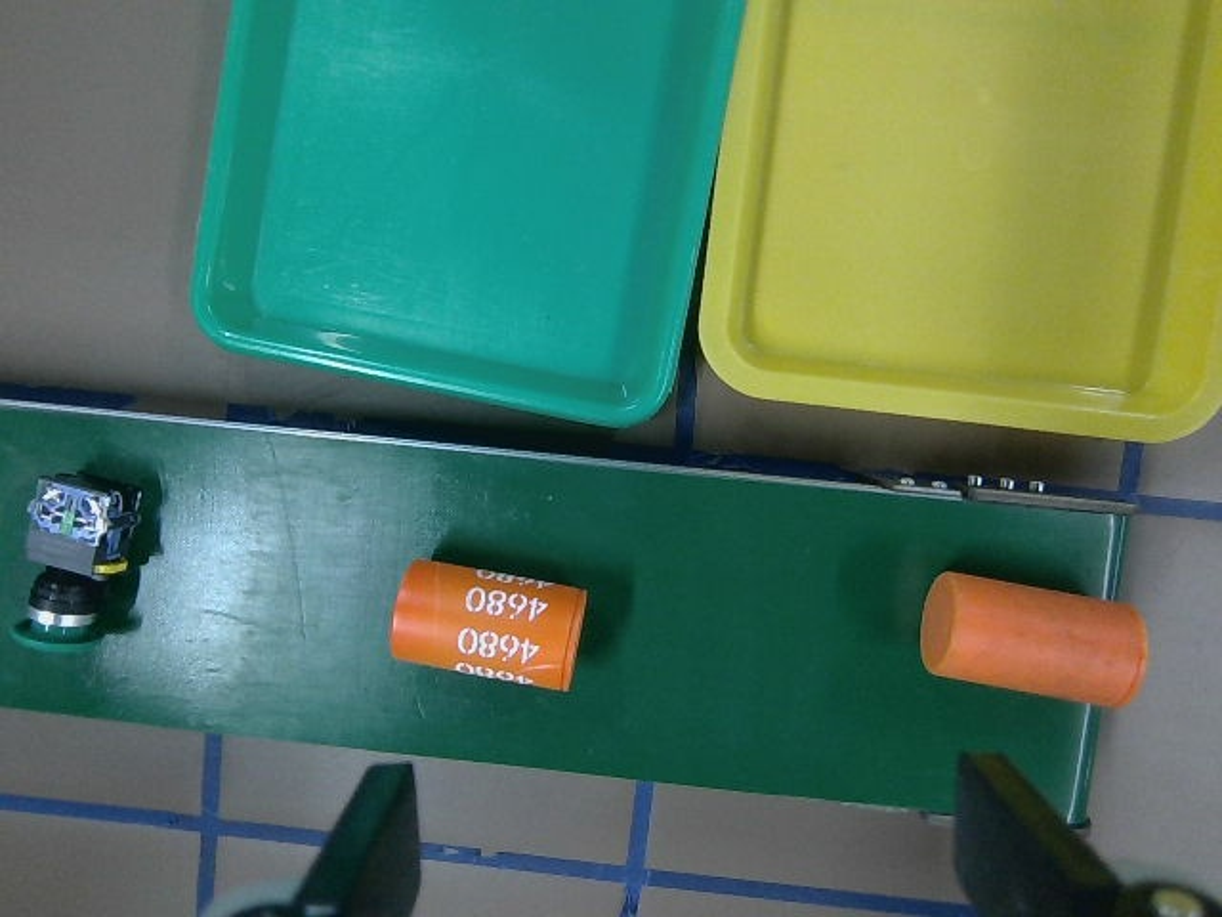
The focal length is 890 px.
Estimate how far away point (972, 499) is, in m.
0.405
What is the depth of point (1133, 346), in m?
0.458
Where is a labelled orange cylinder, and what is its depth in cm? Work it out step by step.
Location: (990, 631)
Endpoints: (1025, 690), (1044, 588)
Size in pixels = √((1044 - 1025)² + (690 - 588)²) = 104 px
True size ≈ 4.5 cm
Depth = focal length · true size / size in pixels = 890 · 4.5 / 104 = 38.5 cm
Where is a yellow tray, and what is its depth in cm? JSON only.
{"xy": [969, 195], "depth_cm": 45.4}
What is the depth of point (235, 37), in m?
0.440
